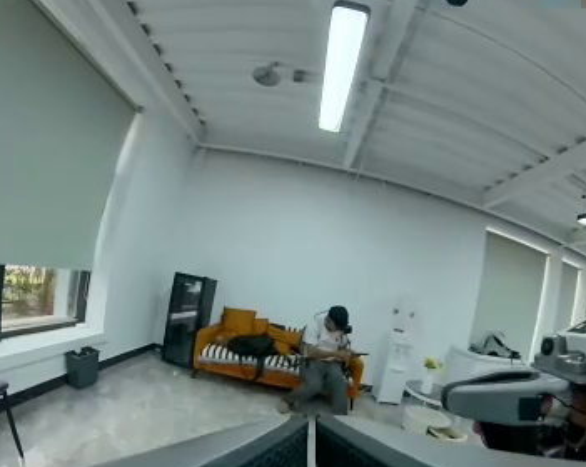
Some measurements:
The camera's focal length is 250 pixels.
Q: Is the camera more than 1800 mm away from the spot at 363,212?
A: yes
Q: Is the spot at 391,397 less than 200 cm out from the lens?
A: no
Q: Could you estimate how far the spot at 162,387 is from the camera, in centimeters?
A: Estimated at 195.9 cm.
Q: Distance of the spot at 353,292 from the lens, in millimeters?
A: It's about 3053 mm away.
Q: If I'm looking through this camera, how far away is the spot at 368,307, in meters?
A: I'd estimate 2.997 m.
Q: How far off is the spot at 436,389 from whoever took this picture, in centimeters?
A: About 187.7 cm.
